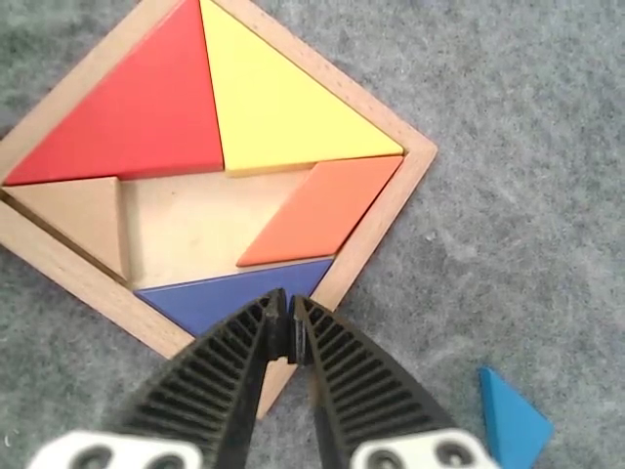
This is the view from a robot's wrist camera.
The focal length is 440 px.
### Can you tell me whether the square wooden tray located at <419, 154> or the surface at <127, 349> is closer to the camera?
the surface at <127, 349>

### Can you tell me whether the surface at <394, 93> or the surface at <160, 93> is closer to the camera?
the surface at <160, 93>

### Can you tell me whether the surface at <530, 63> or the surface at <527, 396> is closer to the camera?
the surface at <527, 396>

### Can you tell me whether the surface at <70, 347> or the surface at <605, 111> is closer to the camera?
the surface at <70, 347>

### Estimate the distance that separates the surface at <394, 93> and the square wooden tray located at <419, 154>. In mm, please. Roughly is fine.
32 millimeters

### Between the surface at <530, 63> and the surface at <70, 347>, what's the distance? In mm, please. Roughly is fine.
223 millimeters

